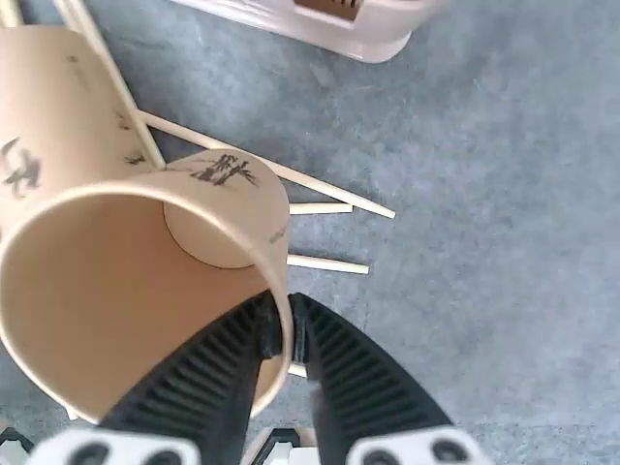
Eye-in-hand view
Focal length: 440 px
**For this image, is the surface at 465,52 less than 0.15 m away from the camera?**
No.

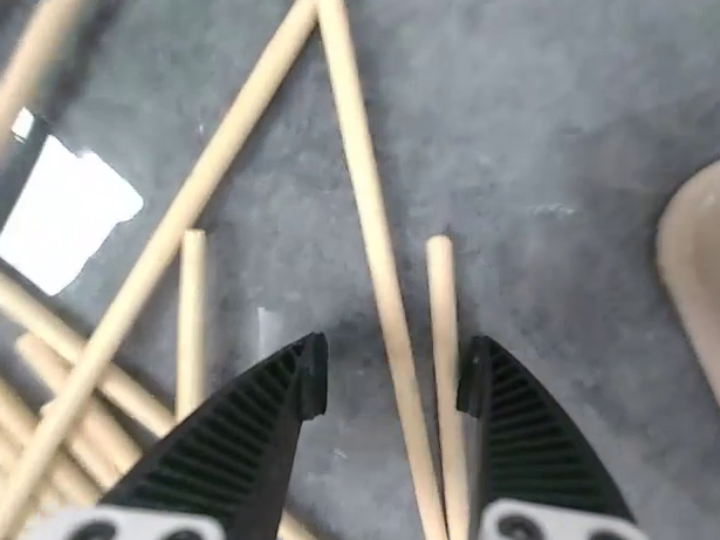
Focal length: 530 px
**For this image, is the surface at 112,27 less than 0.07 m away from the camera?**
No.

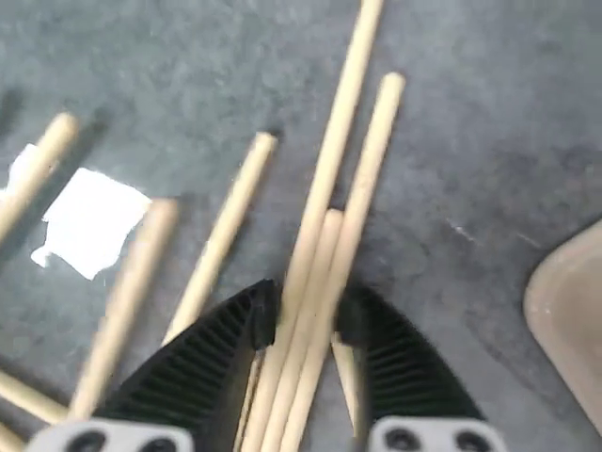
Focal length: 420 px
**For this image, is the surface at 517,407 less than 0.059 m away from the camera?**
No.

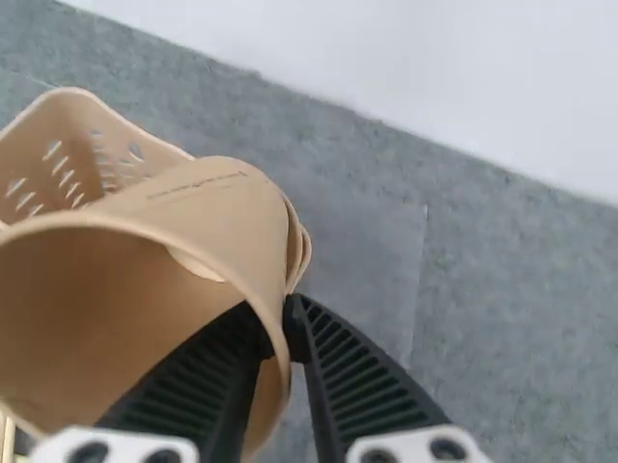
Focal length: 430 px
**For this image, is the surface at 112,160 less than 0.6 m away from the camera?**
Yes.

